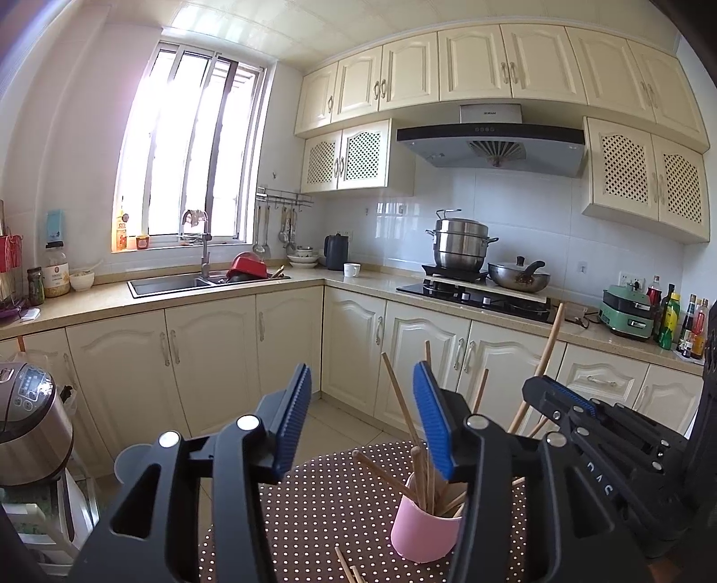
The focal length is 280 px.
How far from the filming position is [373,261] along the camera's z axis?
2005 millimetres

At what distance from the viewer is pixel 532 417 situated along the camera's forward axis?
2.942ft

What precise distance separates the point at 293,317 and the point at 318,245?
92.3 centimetres

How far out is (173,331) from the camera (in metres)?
0.873

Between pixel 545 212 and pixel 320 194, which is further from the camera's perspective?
pixel 320 194

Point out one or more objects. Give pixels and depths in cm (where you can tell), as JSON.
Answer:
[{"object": "pink cup", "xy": [423, 536]}, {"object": "dotted tablecloth", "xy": [322, 506], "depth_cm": 28.3}]

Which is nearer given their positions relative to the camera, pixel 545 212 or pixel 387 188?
pixel 545 212

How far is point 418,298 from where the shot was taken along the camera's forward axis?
1196mm

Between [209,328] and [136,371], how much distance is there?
368 millimetres

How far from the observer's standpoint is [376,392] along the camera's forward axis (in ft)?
4.605

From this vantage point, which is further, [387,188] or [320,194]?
[320,194]

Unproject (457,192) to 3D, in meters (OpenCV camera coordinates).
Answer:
(0.595, -0.662, 1.536)

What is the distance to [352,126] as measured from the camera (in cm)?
155.2

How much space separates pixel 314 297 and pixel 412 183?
974 mm

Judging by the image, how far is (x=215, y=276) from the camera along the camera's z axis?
1.340 metres

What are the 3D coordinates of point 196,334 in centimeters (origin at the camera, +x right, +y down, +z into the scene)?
(-65.4, 13.6, 96.0)

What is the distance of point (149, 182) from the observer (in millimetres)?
1109

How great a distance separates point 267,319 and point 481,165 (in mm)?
1440
